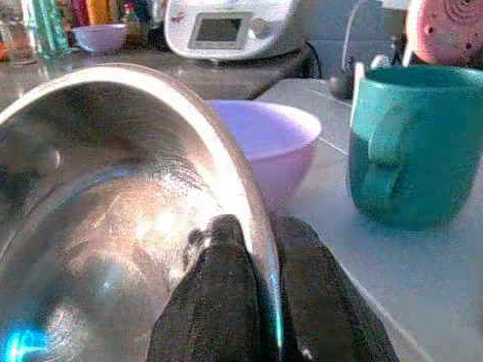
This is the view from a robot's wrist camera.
The real-world width of the bowl near (107, 38) is close to 7.3 cm.
Tip to tip, the bowl near (107, 38) measures about 12.5 cm.
Looking at the white kitchen machine and the bowl near (107, 38), the camera sits closer to the white kitchen machine.
